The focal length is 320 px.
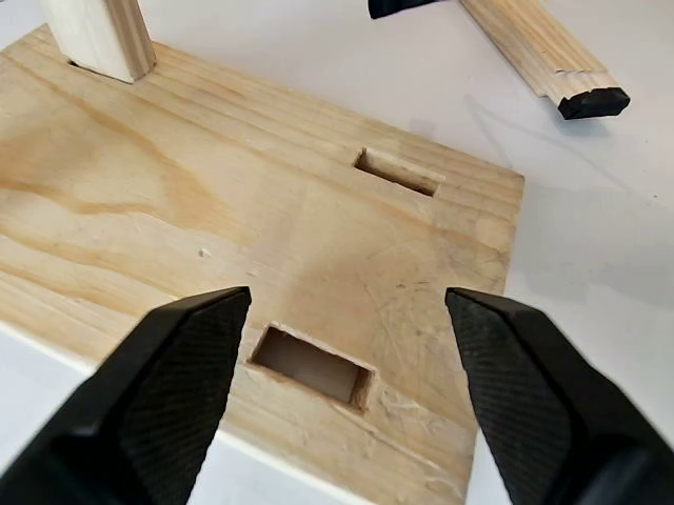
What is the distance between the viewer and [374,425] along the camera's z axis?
0.095 meters

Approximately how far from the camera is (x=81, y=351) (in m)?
0.100

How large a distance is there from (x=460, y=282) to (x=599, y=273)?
0.266ft

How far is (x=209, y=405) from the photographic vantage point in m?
0.075

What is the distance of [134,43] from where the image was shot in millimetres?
150

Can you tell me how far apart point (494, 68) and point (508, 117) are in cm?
4.9

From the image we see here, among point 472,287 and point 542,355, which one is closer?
point 542,355

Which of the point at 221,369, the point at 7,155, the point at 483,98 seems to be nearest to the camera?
the point at 221,369

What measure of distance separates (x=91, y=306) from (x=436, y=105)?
0.660 feet

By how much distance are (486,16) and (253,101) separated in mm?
193

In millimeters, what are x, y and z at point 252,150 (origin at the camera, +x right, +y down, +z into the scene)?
(-40, -54, 139)

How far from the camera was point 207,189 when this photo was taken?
0.129m

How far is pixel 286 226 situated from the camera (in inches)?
4.88

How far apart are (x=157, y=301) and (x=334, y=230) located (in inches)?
2.65

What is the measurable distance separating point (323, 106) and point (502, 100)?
0.123 meters

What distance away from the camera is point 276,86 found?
0.158m

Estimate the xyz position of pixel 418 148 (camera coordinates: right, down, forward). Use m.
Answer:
(0.035, -0.059, 0.148)

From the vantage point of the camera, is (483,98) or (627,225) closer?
(627,225)

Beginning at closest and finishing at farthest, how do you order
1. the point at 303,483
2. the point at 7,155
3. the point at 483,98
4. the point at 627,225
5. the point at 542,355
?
1. the point at 542,355
2. the point at 303,483
3. the point at 7,155
4. the point at 627,225
5. the point at 483,98

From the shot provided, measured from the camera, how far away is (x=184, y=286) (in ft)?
0.365

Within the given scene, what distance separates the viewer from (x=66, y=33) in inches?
5.74

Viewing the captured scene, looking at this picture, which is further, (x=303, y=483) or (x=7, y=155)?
(x=7, y=155)

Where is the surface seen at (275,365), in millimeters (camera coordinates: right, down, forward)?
(-23, 30, 107)
